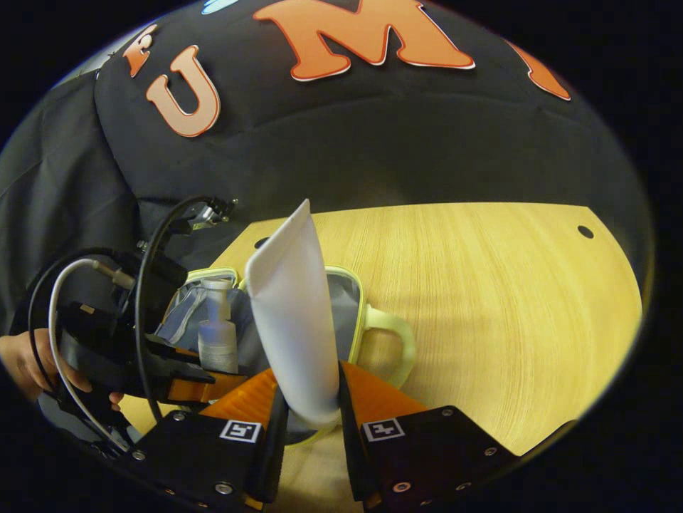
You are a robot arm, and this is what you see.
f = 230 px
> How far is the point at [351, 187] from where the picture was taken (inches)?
approximately 20.1 inches
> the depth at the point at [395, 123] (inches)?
approximately 14.4 inches
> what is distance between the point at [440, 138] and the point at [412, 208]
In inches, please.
approximately 7.8 inches
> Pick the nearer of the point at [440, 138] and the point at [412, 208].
the point at [440, 138]
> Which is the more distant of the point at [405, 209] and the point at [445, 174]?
the point at [405, 209]
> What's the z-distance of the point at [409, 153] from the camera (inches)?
approximately 16.3 inches
